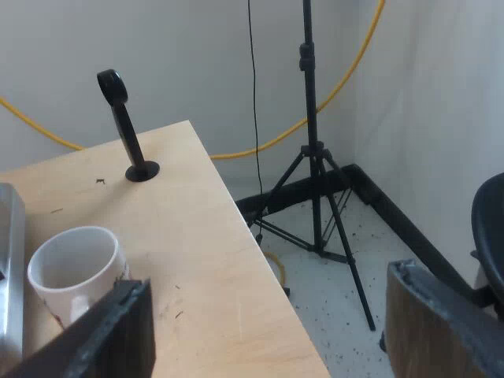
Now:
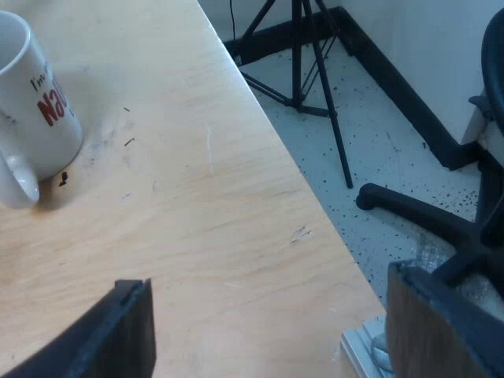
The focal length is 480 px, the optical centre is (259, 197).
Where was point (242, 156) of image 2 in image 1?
[265, 326]
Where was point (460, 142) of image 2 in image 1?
[473, 286]
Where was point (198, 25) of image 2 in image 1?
[232, 217]
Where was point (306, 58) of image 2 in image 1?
[326, 208]
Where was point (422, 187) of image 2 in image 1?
hidden
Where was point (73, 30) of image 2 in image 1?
[138, 222]
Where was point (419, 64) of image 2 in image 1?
[427, 215]
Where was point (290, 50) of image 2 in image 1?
[311, 201]
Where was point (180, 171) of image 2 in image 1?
[218, 339]
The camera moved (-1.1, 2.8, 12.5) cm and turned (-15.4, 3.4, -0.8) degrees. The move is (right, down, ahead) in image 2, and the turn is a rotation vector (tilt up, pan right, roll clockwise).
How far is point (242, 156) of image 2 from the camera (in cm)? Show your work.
In image 1: (265, 326)
Lens distortion: small
Corrected for the turn = (265, 326) rotated by (15.4, -3.4, 0.8) degrees = (236, 194)
Disparity in y = 194 - 156 = 38 px
Pixels from centre = 194 - 197 = -3 px
Depth = (focal length * move down - pixels from centre * move ahead) / disparity = (480 * 2.8 - (-3) * 12.5) / 38 = (1344 - (-37.5)) / 38 = 1381.5 / 38 = 36.4 cm
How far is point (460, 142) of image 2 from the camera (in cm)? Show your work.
In image 1: (473, 286)
Lens distortion: small
Corrected for the turn = (473, 286) rotated by (15.4, -3.4, 0.8) degrees = (437, 158)
Disparity in x = 437 - 460 = -23 px
Pixels from centre = 437 - 259 = 178 px
Depth = (focal length * move right - pixels from centre * move ahead) / disparity = (480 * (-1.1) - 178 * 12.5) / (-23) = (-528 - 2225) / (-23) = -2753 / (-23) = 119.7 cm
